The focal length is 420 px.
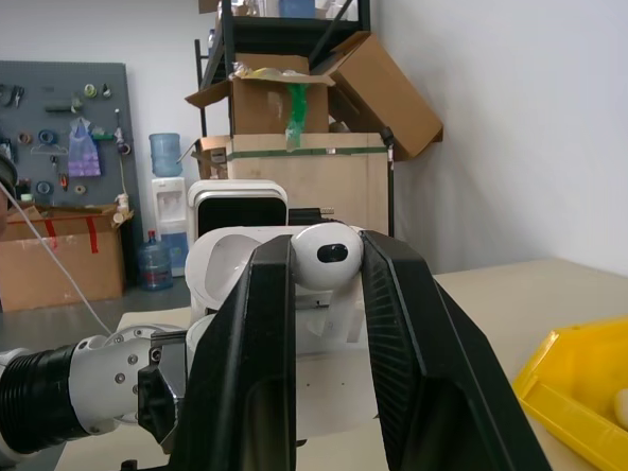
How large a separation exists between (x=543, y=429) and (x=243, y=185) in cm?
30.4

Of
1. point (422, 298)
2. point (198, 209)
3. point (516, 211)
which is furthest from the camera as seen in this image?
point (516, 211)

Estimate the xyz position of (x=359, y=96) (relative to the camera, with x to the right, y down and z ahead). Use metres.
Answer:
(0.108, -0.337, 1.005)

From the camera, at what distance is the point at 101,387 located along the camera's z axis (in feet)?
0.767

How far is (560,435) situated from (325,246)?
11.95 inches

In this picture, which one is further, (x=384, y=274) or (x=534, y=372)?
(x=534, y=372)

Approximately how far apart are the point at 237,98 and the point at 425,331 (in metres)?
1.007

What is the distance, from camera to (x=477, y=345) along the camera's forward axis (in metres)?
0.064

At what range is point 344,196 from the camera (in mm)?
1036

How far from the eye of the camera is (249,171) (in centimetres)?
96.6

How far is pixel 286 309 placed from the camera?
6.6 centimetres

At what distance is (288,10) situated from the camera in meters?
1.317

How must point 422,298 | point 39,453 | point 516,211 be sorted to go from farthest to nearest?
1. point 516,211
2. point 39,453
3. point 422,298

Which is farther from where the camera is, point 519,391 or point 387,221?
point 387,221

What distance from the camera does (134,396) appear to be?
232 mm

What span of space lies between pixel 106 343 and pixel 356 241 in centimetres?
21.2

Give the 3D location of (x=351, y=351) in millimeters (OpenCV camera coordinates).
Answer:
(10, 31, 113)

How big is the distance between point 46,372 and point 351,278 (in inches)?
9.00

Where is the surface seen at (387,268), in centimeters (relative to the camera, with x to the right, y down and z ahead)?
(1.3, 0.6, 7.6)

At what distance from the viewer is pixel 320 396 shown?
0.372 ft

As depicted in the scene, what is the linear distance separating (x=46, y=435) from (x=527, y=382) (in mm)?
330

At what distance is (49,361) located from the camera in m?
0.245

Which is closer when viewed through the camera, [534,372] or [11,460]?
[11,460]
